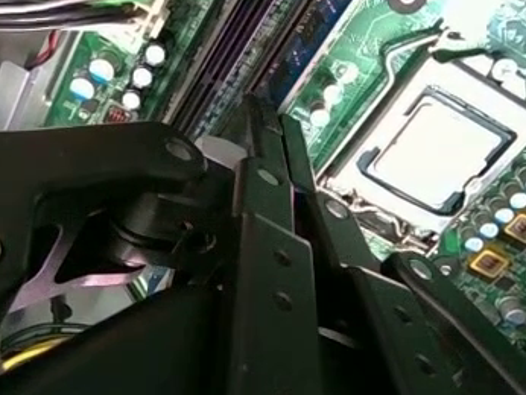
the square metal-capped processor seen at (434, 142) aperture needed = 5.5 centimeters
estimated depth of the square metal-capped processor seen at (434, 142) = 19.5 centimeters
